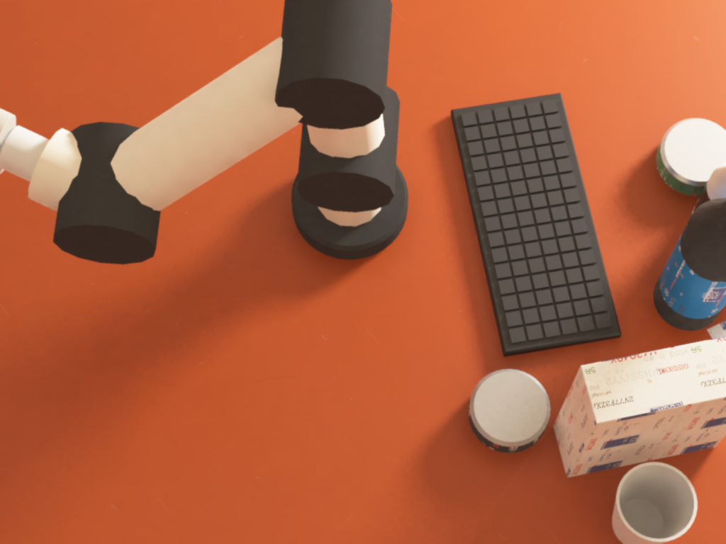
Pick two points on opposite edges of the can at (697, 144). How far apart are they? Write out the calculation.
Actual size ≈ 8.8 cm
Opposite edges: (667, 184), (714, 123)
Apparent size = √((714 − 667)² + (184 − 123)²) = 77 px
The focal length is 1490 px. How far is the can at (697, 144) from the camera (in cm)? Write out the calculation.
Depth = focal length × actual size / apparent size = 1490 × 8.8 / 77 = 170.3 cm
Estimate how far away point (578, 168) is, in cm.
168.7
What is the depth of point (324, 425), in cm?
159.1
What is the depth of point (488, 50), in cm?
175.8
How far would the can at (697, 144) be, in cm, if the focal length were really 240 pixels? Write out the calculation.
Depth = focal length × actual size / apparent size = 240 × 8.8 / 77 = 27.4 cm
